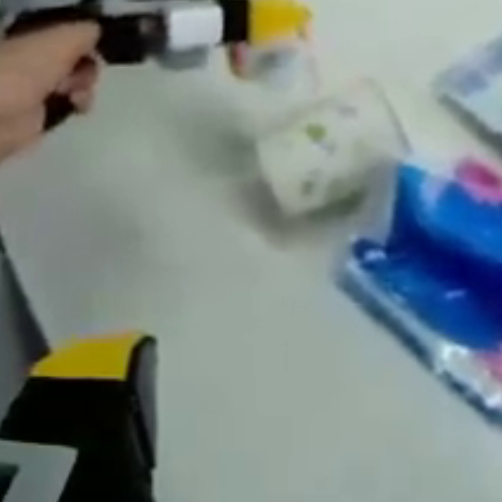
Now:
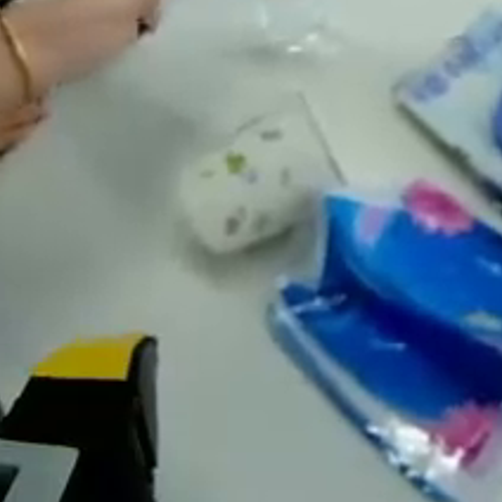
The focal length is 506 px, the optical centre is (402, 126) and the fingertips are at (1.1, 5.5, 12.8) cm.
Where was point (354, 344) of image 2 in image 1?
[417, 291]
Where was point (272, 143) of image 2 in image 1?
[348, 118]
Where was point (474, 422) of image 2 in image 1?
out of view
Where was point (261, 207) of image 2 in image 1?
[335, 174]
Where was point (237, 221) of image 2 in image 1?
[313, 185]
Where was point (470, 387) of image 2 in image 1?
out of view
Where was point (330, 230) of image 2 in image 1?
[399, 194]
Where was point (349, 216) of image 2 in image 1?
[417, 182]
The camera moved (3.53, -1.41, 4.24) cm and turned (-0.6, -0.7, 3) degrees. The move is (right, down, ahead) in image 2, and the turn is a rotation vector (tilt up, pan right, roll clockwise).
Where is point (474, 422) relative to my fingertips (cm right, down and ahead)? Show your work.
In image 1: out of view, so can't triangulate
Estimated depth: about 16.4 cm
Right of the camera: about 2.7 cm
Down from the camera: about 11.1 cm
Offset = (right, down, depth) - fingertips = (2.7, 11.1, 16.4) - (1.1, 5.5, 12.8) = (1.6, 5.6, 3.6) cm
Is that point where the fingertips would close? no
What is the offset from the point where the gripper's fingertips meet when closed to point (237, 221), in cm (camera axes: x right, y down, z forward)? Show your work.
In image 1: (313, 185)
Lens distortion: too large to triangulate
Estimated depth: about 23.1 cm
Right of the camera: about -7.9 cm
Down from the camera: about 4.6 cm
Offset = (right, down, depth) - fingertips = (-7.9, 4.6, 23.1) - (1.1, 5.5, 12.8) = (-9.0, -0.9, 10.3) cm
Is that point where the fingertips would close? no
